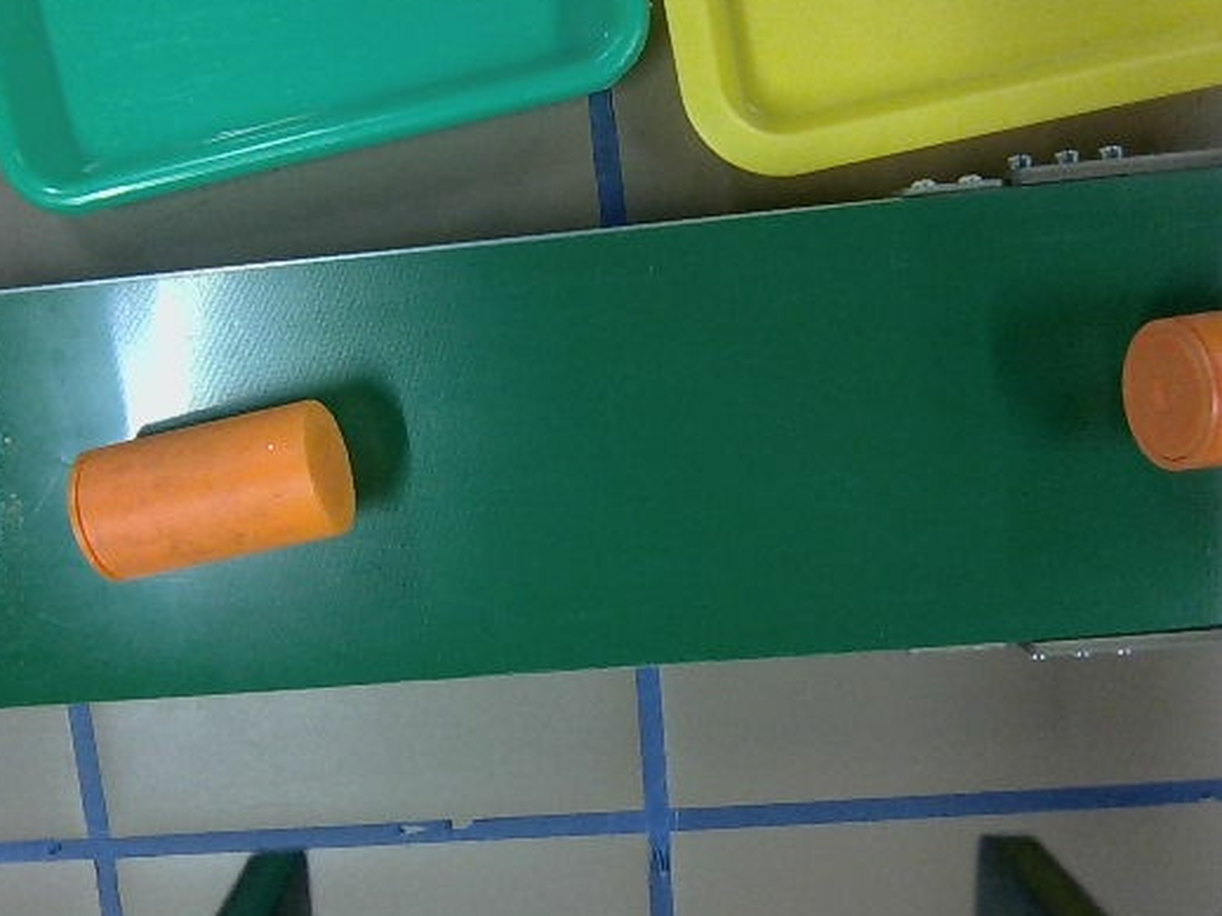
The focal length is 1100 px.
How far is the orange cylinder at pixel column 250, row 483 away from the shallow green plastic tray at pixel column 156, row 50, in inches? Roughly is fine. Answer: 8 in
